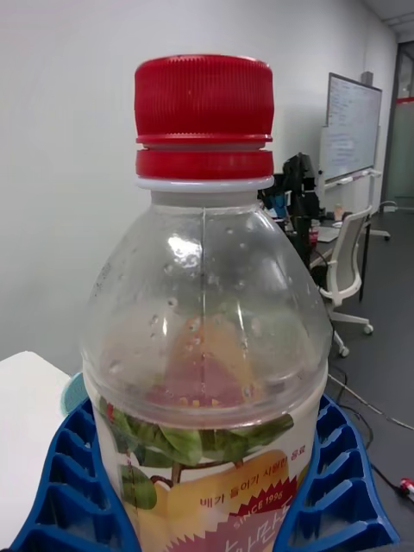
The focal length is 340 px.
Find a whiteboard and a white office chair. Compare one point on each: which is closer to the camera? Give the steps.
Whiteboard: pixel (353, 129), depth ≈ 345.1 cm
White office chair: pixel (346, 259), depth ≈ 220.5 cm
Compare the depths: 220.5 < 345.1
Closer to the camera: white office chair
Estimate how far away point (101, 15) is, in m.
1.496
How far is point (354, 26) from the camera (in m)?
3.799
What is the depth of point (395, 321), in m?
2.554
